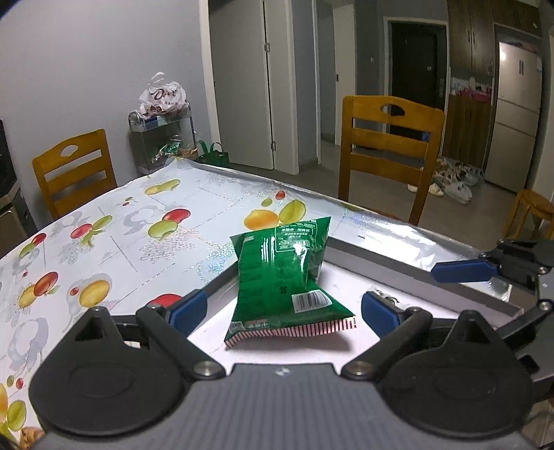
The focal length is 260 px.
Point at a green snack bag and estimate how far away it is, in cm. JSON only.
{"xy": [289, 277], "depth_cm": 20.6}
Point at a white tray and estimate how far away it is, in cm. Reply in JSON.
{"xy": [441, 293], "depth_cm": 23.0}
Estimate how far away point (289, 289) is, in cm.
20.2
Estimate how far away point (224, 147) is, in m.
2.88
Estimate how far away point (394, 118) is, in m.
0.88
